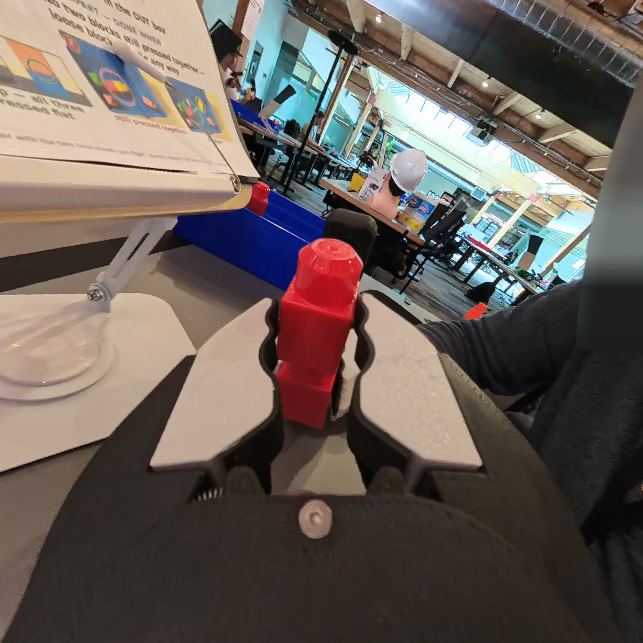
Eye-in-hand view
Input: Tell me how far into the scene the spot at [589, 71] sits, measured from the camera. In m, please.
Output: 2.838 meters.
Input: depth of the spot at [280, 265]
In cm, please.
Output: 47.6 centimeters.
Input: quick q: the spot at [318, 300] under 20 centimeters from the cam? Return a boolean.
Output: True
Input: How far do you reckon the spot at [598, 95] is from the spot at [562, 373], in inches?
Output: 171.6 inches.
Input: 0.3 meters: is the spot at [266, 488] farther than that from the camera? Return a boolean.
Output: False
